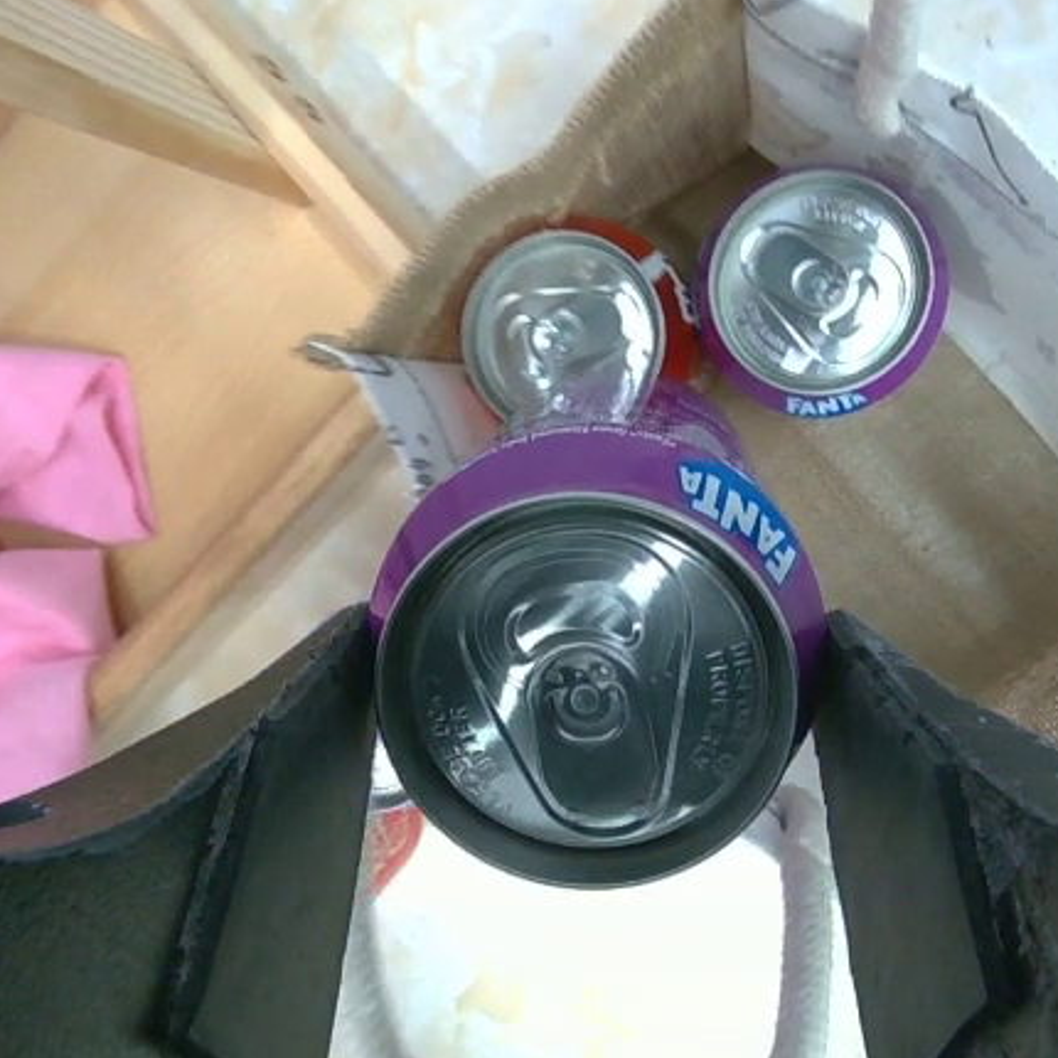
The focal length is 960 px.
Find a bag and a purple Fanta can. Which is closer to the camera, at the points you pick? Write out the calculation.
Bag: at (1022, 522), depth ≈ 33.6 cm
Purple Fanta can: at (596, 608), depth ≈ 12.0 cm
Compare the depths: 12.0 < 33.6
Answer: purple Fanta can
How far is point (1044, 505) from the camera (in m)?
0.333
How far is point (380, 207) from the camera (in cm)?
33.5
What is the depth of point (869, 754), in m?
0.113
